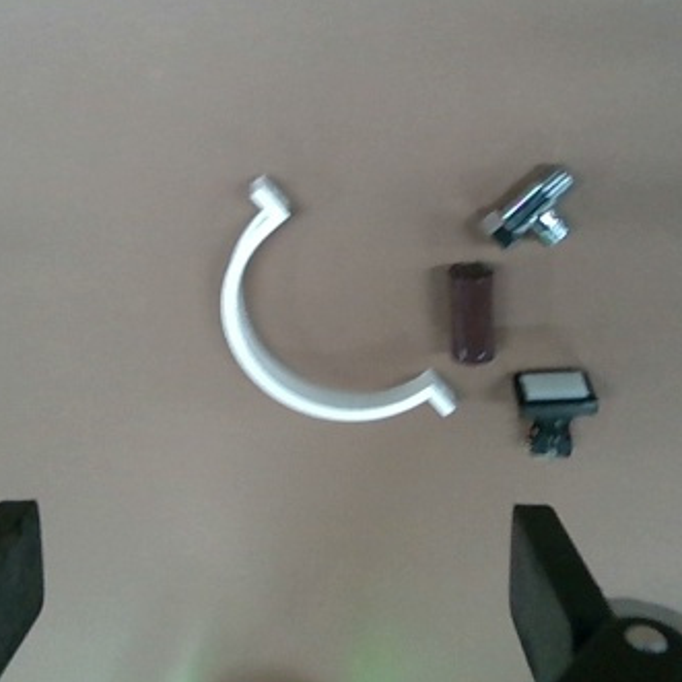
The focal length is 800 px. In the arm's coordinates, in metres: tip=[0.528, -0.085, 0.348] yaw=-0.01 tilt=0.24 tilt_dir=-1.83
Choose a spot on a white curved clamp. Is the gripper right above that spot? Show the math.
White curved clamp: pixel (316, 402)
Spot straight below the gripper: (341, 169)
Offset right in the picture ≈ -0.019 m
Offset up in the picture ≈ -0.158 m
Picture right, in the arm's axes = (cos(yaw), sin(yaw)) = (cos(-0.01), sin(-0.01)) = (1.000, -0.010)
Picture up, in the arm's axes = (-sin(yaw), cos(yaw)) = (0.010, 1.000)
Move = offset right × picture right + offset up × picture up = -0.019 × (1.000, -0.010) + (-0.158) × (0.010, 1.000) = (-0.021, -0.158) m
Target = tip + move = (0.528, -0.085) + (-0.021, -0.158) = (0.507, -0.243) m
Length of the move = √((-0.021)² + (-0.158)²) = 0.159 m
Lined up (within 0.02 m)? 0.159 ≥ 0.02, so no
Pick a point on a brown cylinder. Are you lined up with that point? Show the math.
Brown cylinder: pixel (468, 279)
Spot straight below the gripper: (341, 169)
Offset right in the picture ≈ 0.079 m
Offset up in the picture ≈ -0.065 m
Picture right, in the arm's axes = (cos(yaw), sin(yaw)) = (cos(-0.01), sin(-0.01)) = (1.000, -0.010)
Picture up, in the arm's axes = (-sin(yaw), cos(yaw)) = (0.010, 1.000)
Move = offset right × picture right + offset up × picture up = 0.079 × (1.000, -0.010) + (-0.065) × (0.010, 1.000) = (0.078, -0.066) m
Target = tip + move = (0.528, -0.085) + (0.078, -0.066) = (0.606, -0.151) m
Length of the move = √(0.078² + (-0.066)²) = 0.102 m
Lined up (within 0.02 m)? 0.102 ≥ 0.02, so no
